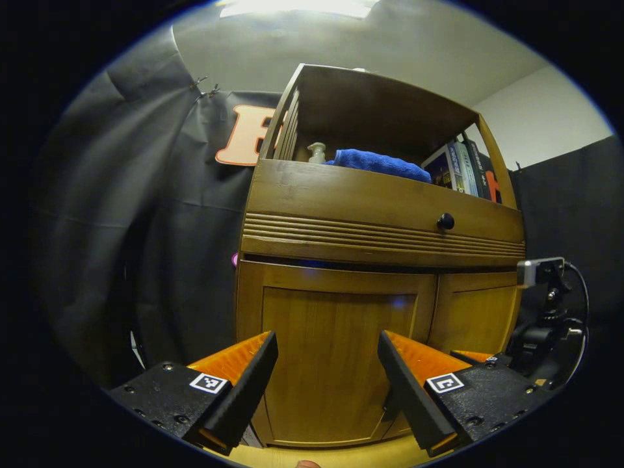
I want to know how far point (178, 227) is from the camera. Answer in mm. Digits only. 514
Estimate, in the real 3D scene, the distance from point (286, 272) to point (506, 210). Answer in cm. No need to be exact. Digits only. 44
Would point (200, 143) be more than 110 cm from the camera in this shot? No
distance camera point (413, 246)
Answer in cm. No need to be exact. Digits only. 25
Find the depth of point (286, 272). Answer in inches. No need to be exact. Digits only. 9
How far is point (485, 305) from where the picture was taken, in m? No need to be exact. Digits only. 0.26
